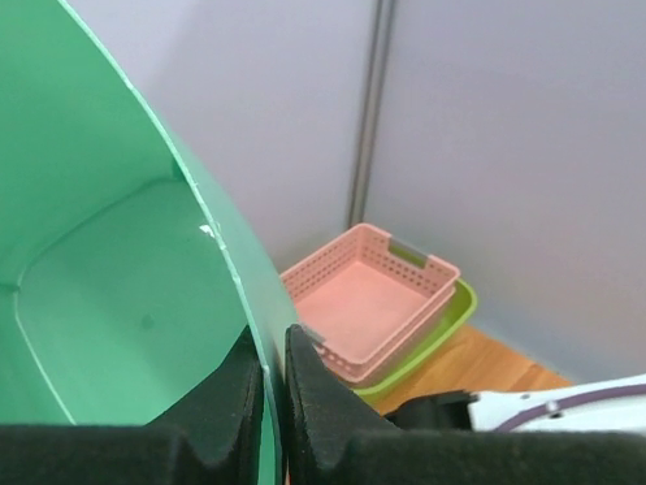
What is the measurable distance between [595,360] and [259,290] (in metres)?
0.98

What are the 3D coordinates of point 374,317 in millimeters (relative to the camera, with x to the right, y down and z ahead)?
(87, 130, 976)

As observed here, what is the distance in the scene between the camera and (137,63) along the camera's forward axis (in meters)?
0.65

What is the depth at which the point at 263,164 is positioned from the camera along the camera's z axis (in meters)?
0.91

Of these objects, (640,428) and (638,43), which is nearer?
(640,428)

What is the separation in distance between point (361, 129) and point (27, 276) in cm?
85.8

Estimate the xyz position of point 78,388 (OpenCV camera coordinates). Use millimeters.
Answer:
(-113, 67, 248)

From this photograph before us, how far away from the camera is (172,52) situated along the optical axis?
68.3 centimetres

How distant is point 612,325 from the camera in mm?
921

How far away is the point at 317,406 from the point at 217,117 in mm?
741

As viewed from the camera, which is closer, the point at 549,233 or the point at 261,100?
the point at 261,100

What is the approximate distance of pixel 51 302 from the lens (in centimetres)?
26.2

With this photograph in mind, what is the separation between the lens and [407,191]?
1.07m

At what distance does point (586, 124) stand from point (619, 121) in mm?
41

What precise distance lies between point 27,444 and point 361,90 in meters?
1.03

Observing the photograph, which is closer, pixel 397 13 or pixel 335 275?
pixel 397 13

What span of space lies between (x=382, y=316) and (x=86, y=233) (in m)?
0.75

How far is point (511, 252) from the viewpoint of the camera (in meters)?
0.98

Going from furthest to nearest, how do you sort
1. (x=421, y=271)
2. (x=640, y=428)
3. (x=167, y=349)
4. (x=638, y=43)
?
(x=421, y=271)
(x=638, y=43)
(x=640, y=428)
(x=167, y=349)

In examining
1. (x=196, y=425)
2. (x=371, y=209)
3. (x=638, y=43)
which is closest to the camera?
(x=196, y=425)

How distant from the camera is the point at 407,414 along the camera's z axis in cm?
46.0

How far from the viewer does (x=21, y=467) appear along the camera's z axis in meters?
0.03

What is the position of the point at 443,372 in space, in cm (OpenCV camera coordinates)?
(19.6, 21.4, 93.3)
